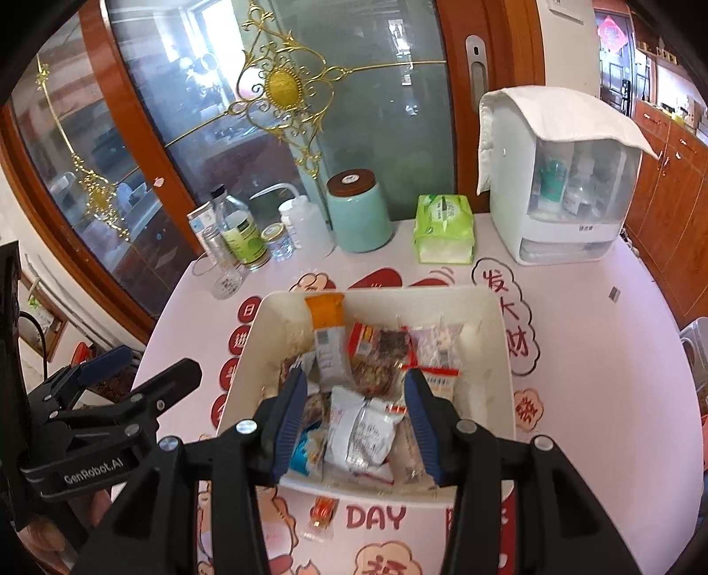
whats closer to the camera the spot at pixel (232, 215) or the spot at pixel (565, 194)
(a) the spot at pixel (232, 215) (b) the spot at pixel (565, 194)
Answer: b
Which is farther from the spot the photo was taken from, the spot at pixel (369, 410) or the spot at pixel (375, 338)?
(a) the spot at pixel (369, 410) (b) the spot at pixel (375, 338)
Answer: b
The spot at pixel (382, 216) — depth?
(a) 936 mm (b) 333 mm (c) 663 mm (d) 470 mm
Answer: d
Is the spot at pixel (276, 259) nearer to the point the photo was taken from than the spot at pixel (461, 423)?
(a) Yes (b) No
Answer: b
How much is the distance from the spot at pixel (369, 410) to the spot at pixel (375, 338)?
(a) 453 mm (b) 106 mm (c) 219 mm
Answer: b
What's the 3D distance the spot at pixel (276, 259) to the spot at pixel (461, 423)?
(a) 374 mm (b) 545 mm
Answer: b
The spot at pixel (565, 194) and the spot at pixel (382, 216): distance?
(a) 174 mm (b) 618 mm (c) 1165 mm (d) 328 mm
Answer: d
